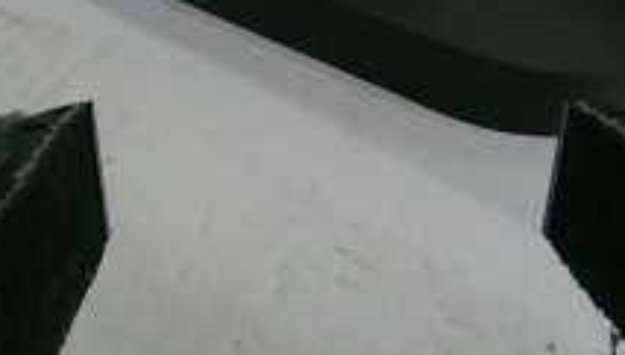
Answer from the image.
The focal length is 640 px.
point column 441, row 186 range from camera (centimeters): 21
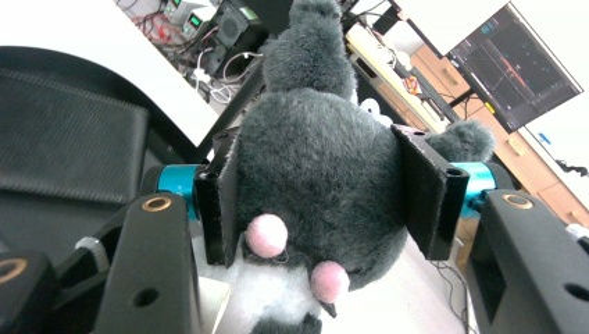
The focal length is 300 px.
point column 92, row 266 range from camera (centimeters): 7
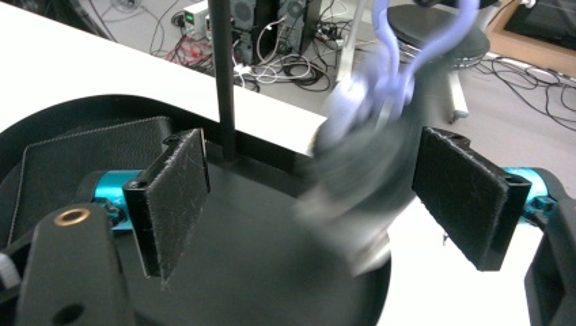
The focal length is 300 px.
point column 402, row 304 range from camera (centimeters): 20
